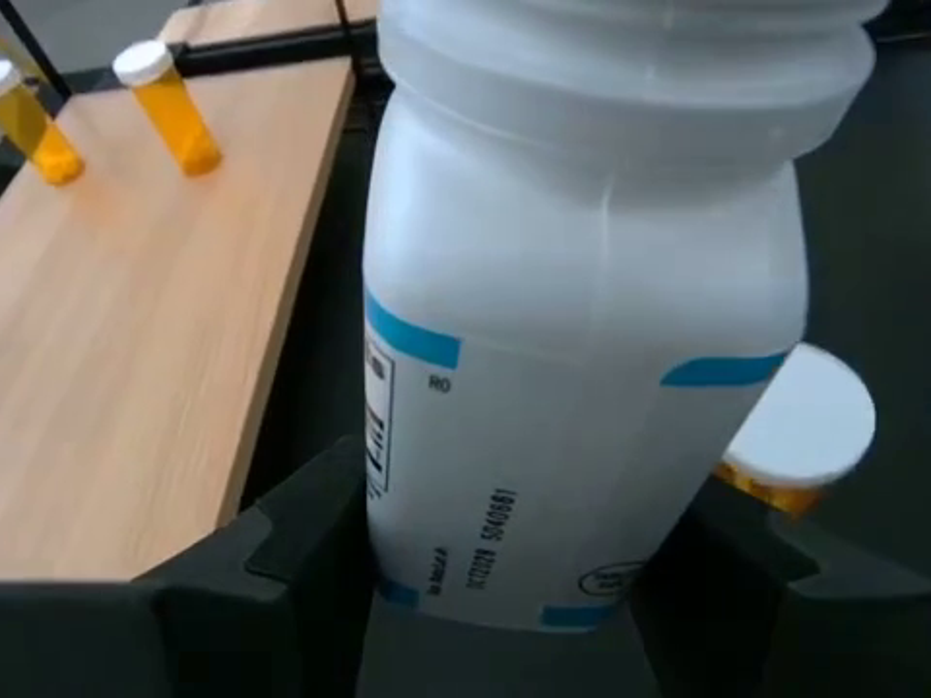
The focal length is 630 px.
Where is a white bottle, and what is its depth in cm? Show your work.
Position in the image: (584, 388)
Edges: (365, 316), (805, 316)
Size in pixels = 805 - 365 = 440 px
Actual size ≈ 3.8 cm
Distance from the camera = focal length * actual size / size in pixels = 630 * 3.8 / 440 = 5.4 cm
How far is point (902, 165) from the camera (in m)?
0.298
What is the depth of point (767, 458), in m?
0.169
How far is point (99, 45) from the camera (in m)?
2.498
